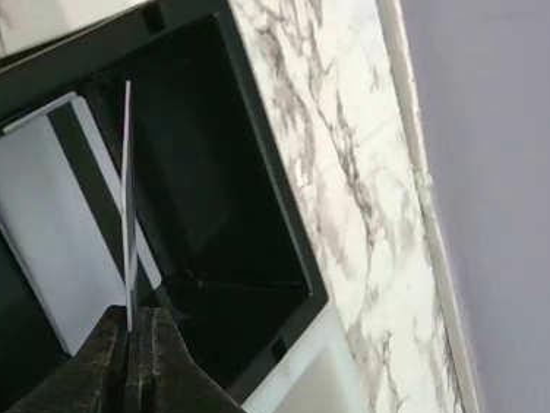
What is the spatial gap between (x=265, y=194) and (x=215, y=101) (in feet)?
0.11

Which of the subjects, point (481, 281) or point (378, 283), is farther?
point (481, 281)

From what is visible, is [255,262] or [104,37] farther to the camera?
[255,262]

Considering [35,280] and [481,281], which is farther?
[481,281]

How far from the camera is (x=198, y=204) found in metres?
0.24

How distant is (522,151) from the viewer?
0.47 m

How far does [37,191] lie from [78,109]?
0.04m

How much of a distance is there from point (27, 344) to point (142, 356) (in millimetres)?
132

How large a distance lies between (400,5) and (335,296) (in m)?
0.21

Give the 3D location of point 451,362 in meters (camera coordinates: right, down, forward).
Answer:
(0.136, 0.123, 0.523)

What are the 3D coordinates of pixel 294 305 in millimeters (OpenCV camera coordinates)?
(6, 34, 223)

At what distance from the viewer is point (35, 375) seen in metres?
0.22

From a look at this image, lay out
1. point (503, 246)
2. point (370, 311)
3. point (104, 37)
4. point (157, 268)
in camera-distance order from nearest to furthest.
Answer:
point (104, 37)
point (157, 268)
point (370, 311)
point (503, 246)

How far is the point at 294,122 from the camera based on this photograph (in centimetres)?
35.9

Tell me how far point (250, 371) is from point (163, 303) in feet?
0.21

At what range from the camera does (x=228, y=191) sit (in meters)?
0.23

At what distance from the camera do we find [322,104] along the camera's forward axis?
38.2 centimetres

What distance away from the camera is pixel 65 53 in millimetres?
146

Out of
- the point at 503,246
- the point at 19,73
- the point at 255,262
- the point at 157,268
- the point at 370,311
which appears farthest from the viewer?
the point at 503,246

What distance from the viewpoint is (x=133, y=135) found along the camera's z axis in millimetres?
236

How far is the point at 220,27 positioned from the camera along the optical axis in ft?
0.63

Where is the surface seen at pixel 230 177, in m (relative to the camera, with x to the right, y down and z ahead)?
(-0.016, -0.010, 0.223)

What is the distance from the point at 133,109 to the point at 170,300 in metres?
0.08
